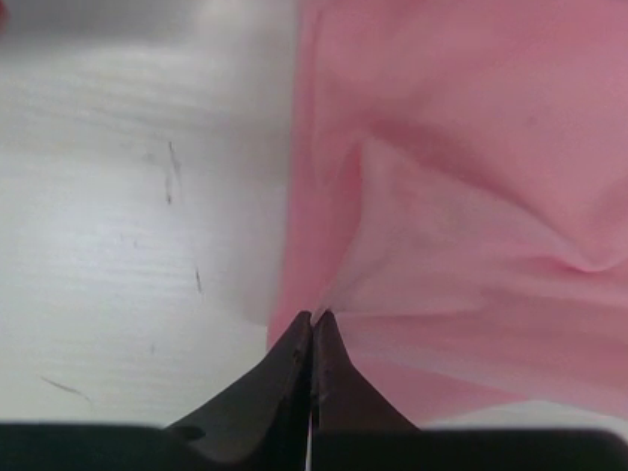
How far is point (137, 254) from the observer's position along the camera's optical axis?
193 millimetres

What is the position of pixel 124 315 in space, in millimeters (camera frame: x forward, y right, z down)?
(203, -65, 27)

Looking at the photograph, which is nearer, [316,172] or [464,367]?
[316,172]

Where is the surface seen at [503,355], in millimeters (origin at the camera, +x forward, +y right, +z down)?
(204, 67, 43)

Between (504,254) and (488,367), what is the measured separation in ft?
0.151

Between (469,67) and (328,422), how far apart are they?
0.411 ft

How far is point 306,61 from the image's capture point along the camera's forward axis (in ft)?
0.559

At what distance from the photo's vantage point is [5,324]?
0.203 meters

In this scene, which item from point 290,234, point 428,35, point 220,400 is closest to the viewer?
point 220,400

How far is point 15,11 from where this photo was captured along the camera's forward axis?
0.163 meters

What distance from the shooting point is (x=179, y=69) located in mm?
171

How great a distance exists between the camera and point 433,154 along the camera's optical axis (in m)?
0.179

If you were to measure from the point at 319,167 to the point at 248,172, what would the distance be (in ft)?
0.073

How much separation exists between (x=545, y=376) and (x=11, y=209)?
0.191m

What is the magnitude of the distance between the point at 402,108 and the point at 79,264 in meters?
0.115

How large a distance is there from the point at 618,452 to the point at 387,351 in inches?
6.71

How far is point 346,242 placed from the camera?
18.9 cm

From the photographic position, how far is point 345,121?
17.6 cm

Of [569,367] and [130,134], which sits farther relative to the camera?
[569,367]

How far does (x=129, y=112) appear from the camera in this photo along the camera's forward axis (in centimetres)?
17.5

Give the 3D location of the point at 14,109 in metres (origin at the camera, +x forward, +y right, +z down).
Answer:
(0.174, -0.087, -0.037)

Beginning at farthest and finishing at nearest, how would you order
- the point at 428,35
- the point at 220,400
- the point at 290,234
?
the point at 290,234 > the point at 428,35 > the point at 220,400

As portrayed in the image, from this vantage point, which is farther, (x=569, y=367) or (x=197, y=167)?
(x=569, y=367)
